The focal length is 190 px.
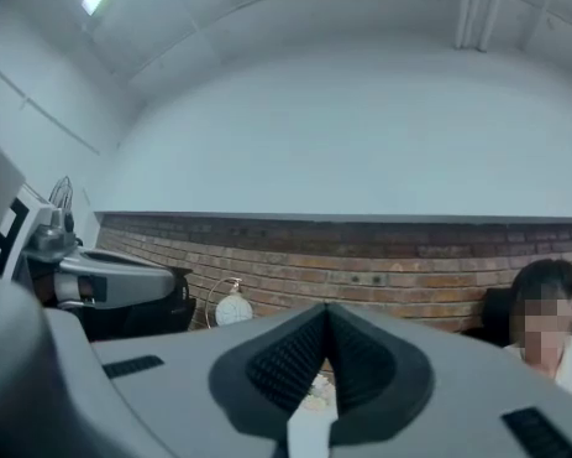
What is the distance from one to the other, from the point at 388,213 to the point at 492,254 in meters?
0.513

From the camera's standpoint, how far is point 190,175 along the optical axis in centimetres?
111.5

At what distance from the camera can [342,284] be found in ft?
2.355

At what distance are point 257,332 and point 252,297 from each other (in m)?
0.845

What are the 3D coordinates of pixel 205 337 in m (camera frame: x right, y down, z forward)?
(-0.034, 0.043, 0.071)

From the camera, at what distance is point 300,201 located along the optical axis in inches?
29.19

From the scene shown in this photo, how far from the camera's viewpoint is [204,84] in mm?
1571

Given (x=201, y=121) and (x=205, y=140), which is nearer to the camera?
(x=205, y=140)

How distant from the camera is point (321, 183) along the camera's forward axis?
72.5 cm

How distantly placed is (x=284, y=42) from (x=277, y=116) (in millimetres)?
1153

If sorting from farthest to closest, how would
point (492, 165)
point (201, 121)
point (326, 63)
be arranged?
point (201, 121), point (326, 63), point (492, 165)

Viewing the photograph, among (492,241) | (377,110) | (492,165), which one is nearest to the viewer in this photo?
(492,165)

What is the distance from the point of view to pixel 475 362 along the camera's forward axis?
34 mm

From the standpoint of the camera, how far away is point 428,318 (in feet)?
1.781

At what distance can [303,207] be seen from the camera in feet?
2.391

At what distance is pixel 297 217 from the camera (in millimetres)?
773

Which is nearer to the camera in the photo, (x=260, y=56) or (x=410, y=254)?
(x=410, y=254)

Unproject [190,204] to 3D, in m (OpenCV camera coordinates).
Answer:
(-0.533, -0.125, 1.025)

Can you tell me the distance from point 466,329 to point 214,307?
1.131 metres

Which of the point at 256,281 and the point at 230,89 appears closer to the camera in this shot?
the point at 256,281

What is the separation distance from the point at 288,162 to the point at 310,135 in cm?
17.8

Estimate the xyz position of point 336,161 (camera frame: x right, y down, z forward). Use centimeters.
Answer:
(20.6, -28.4, 72.7)

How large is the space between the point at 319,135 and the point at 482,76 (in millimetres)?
1154
